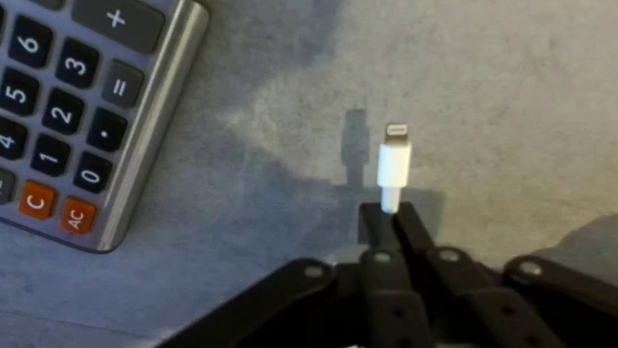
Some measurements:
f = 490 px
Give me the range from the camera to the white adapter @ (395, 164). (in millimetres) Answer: 150 millimetres
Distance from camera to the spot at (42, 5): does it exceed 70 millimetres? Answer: yes
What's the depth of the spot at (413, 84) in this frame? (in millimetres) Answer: 165 millimetres
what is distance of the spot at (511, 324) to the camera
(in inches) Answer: 3.7 inches
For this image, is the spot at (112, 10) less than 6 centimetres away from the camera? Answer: no
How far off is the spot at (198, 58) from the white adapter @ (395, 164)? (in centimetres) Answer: 7.4 centimetres
